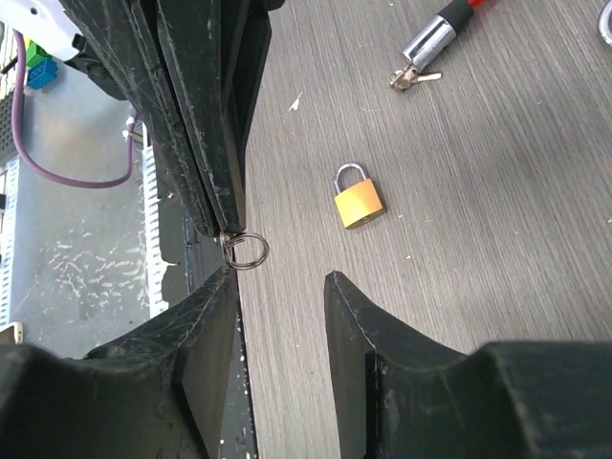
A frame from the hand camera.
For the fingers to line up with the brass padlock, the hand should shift 6.3 centimeters to the right.
